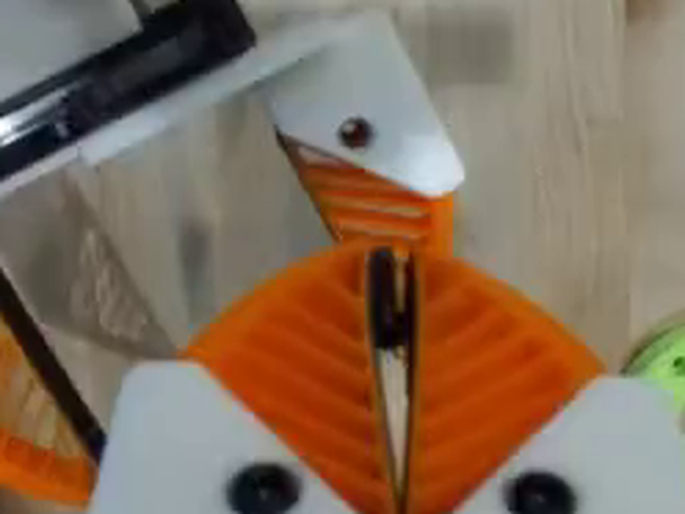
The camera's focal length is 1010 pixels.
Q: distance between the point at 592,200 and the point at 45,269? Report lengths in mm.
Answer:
251
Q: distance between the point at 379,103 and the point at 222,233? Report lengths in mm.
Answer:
202
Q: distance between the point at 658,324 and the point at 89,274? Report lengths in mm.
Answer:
267
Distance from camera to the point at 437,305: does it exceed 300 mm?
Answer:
no
